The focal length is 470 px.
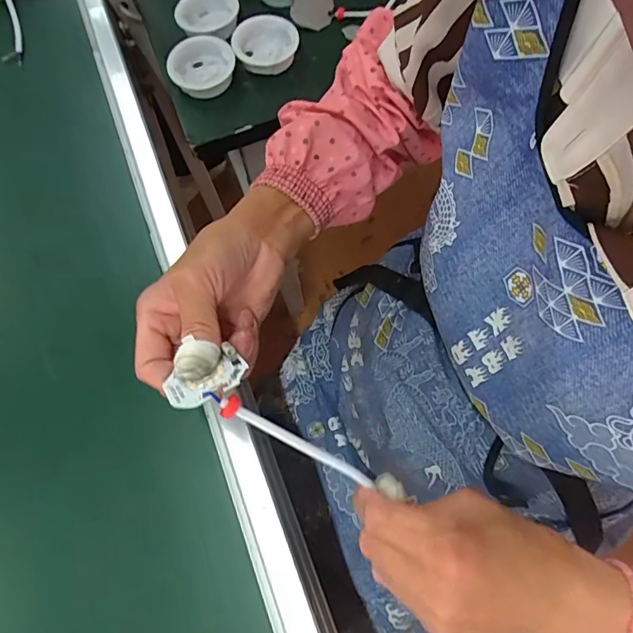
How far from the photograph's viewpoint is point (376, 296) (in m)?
0.504

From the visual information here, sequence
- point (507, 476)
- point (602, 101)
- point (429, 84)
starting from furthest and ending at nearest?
point (507, 476)
point (429, 84)
point (602, 101)

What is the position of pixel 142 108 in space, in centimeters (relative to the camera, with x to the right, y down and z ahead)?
(-22.7, -27.1, 61.5)

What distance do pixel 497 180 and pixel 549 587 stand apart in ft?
0.716

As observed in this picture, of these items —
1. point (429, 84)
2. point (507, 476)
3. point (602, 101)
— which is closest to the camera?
point (602, 101)

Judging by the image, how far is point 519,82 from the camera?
247 millimetres

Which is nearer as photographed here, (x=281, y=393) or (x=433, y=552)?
(x=433, y=552)

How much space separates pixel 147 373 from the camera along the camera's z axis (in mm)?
290

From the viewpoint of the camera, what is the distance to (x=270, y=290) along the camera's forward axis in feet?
1.066

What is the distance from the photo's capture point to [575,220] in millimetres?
234

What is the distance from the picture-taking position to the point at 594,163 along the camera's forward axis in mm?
211

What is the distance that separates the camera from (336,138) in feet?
1.203

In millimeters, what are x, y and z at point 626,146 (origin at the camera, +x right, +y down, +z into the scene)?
(135, -74, 205)

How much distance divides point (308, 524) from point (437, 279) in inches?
13.22

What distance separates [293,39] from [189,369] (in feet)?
1.372

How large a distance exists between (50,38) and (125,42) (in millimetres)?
77

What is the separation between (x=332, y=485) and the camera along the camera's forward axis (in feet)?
1.822

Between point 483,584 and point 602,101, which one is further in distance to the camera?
point 483,584

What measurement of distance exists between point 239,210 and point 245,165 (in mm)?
353

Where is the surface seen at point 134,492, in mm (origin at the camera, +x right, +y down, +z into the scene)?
(-183, 177, 481)

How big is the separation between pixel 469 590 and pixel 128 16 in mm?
670

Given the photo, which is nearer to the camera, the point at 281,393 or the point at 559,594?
the point at 559,594

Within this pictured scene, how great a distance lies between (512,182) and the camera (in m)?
0.265
